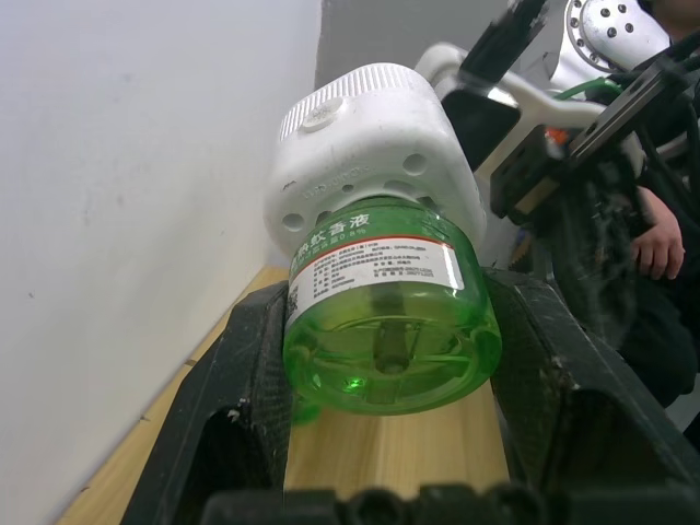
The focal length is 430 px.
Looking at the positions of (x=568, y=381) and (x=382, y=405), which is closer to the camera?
(x=568, y=381)

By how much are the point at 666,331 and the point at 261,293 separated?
1057mm

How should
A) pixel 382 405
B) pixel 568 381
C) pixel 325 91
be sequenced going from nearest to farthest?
1. pixel 568 381
2. pixel 382 405
3. pixel 325 91

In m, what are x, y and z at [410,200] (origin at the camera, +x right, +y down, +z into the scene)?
(0.013, -0.012, 0.094)

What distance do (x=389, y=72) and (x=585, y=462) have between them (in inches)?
3.93

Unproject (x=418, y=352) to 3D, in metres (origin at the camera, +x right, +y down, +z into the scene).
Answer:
(0.012, 0.017, 0.078)

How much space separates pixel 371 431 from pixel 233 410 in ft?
1.22

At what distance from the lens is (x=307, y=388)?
3.24 inches

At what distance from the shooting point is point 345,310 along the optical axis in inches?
2.84

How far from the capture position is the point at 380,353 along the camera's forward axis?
7.7 centimetres

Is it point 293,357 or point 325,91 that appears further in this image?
point 325,91

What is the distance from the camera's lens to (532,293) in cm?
7.8

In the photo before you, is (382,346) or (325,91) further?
(325,91)

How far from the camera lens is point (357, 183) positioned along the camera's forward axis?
0.319ft

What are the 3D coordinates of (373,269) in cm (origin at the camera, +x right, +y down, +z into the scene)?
(0.4, 0.2, 7.4)

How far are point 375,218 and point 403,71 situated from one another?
5.8 centimetres

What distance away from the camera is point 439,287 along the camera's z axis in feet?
0.24

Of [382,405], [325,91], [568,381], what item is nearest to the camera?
[568,381]

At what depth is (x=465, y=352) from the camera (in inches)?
3.04

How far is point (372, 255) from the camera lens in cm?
7.6

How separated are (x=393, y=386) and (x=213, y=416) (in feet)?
0.12

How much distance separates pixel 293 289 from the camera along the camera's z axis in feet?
0.28

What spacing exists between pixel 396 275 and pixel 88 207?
0.905 feet
